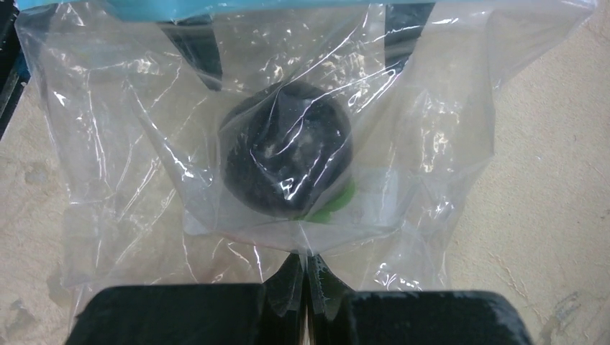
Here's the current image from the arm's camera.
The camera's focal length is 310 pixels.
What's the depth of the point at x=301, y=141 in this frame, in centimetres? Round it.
Approx. 16 centimetres.

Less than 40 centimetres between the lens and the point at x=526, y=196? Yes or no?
Yes.

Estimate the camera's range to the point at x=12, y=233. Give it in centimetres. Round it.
Approx. 17 centimetres.

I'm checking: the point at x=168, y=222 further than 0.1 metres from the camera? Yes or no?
Yes.

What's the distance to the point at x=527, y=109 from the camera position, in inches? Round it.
Approx. 8 inches.

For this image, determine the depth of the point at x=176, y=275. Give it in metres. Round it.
Approx. 0.18 metres.

